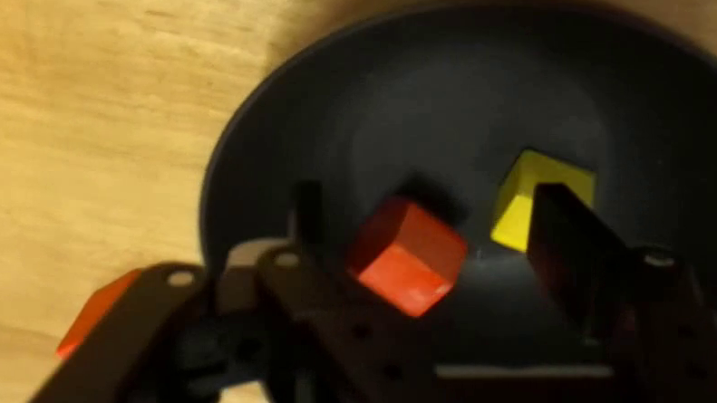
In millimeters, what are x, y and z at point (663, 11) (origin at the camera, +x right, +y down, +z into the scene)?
(96, -60, 212)

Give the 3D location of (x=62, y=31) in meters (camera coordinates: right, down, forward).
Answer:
(-0.111, -0.064, 0.240)

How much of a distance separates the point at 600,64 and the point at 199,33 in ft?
0.449

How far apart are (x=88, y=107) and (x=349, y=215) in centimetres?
11.3

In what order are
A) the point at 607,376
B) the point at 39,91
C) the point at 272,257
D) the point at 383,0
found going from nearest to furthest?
the point at 607,376 → the point at 272,257 → the point at 383,0 → the point at 39,91

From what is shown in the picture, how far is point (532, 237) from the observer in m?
0.175

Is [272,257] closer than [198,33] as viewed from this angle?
Yes

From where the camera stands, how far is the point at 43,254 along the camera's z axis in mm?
309

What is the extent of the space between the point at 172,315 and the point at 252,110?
0.086m

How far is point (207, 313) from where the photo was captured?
0.113m

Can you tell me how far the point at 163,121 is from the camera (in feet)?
0.847

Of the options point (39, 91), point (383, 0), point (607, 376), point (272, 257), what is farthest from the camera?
point (39, 91)

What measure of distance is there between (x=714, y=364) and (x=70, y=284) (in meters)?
0.295

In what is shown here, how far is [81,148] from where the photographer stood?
27.1cm

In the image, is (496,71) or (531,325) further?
(531,325)

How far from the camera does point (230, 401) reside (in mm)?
356

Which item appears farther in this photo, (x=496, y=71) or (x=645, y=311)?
(x=496, y=71)

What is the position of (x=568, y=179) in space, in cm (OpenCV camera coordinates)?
(7.4, -0.8, 24.0)

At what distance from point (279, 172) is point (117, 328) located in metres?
0.130

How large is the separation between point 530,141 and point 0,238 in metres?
0.243

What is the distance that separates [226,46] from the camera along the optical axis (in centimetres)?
23.6

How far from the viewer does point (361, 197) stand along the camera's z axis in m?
0.260

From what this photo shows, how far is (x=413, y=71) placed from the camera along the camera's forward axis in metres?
0.229
